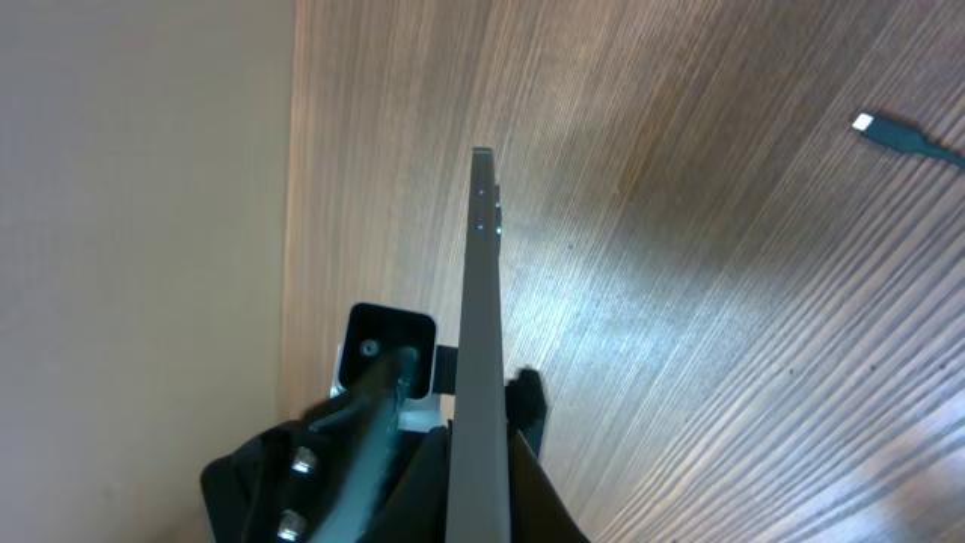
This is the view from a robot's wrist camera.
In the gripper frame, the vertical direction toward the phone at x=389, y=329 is down.
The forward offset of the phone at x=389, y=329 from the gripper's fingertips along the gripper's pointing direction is 125 millimetres.
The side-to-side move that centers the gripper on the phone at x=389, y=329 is 42 millimetres left.
